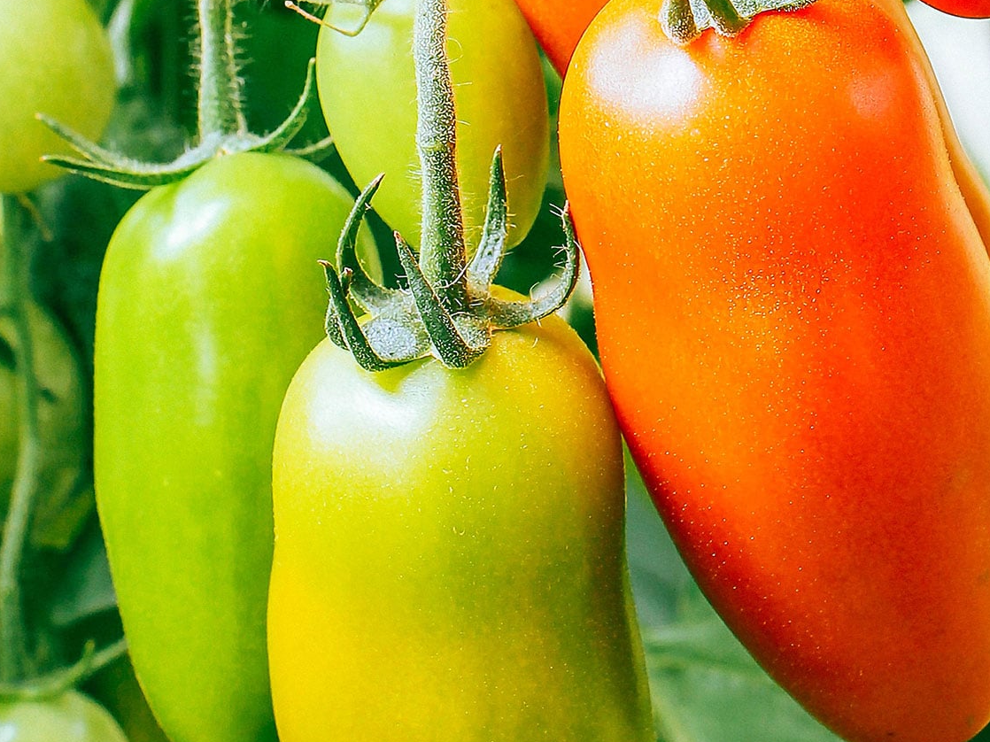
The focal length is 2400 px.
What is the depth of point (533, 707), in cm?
26.2
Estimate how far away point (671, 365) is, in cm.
25.7
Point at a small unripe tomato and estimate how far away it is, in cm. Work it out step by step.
Pixel: (477, 95)
Edge pixels: (339, 7), (537, 213)
Apparent span = √((537 - 339)² + (213 - 7)²) = 286 px
Real span ≈ 3.4 cm
Distance = focal length · real span / apparent span = 2400 · 3.4 / 286 = 28.5 cm
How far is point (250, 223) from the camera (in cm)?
29.3
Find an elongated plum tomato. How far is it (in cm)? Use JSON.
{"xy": [807, 353], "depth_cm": 25.1}
